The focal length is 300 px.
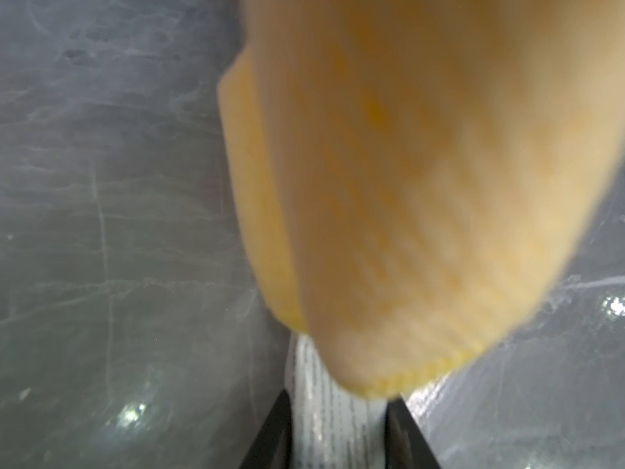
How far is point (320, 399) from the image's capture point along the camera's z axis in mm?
77

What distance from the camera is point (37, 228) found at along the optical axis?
0.355ft

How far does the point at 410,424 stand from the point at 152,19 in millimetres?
163

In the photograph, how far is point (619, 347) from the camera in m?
0.11

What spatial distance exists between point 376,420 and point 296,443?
0.069 feet

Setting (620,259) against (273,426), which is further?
(620,259)

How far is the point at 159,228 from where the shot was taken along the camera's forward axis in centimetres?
11.0

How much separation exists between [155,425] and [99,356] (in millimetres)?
27

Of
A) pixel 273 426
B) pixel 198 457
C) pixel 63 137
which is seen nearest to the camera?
pixel 273 426

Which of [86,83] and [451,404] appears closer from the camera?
[451,404]

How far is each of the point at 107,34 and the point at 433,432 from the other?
0.19 m

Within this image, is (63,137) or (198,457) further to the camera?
(63,137)

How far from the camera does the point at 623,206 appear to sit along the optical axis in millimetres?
120

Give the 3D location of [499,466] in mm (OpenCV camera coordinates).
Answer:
(65, 76, 97)

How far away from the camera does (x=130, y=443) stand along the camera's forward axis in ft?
0.31

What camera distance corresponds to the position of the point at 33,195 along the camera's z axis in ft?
0.36

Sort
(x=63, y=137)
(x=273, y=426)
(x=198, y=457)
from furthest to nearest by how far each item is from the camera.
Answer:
(x=63, y=137)
(x=198, y=457)
(x=273, y=426)

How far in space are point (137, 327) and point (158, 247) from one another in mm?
25

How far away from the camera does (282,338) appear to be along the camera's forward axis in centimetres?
10.3

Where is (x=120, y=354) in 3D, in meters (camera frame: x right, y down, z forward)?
(-0.060, 0.036, 0.100)

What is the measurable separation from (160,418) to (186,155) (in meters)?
0.08

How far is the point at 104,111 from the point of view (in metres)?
0.12

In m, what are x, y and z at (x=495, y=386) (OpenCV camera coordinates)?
(0.067, 0.052, 0.102)
